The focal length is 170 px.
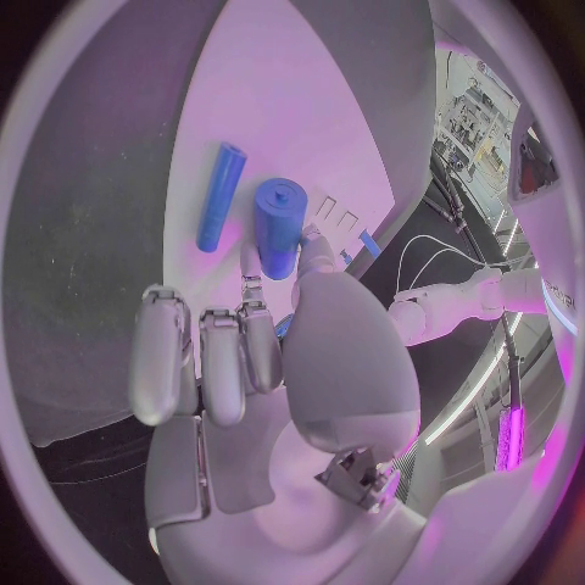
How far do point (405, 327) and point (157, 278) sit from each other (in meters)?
0.427

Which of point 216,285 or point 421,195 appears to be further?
point 421,195

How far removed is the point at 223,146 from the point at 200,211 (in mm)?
35

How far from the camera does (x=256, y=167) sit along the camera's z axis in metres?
0.087

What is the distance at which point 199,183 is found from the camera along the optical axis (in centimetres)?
7.3

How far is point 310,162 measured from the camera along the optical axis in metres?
0.107

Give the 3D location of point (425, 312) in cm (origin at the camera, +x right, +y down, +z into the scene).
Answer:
(33.4, 3.9, 31.0)

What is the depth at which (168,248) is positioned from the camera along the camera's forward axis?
0.085 m

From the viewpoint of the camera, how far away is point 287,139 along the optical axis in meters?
0.084

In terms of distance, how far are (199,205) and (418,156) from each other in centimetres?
37.9

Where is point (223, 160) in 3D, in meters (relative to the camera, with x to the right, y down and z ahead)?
(-0.028, -0.048, 0.063)

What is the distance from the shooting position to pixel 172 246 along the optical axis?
86mm

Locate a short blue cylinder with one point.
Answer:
(278, 224)

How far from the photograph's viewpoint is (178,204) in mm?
72

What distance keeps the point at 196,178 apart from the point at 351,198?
6.63 inches

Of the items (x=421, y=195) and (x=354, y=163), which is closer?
(x=354, y=163)

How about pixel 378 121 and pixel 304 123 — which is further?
pixel 378 121

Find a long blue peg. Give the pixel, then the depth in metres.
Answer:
(219, 196), 0.072 metres

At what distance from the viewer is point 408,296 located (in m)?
0.358
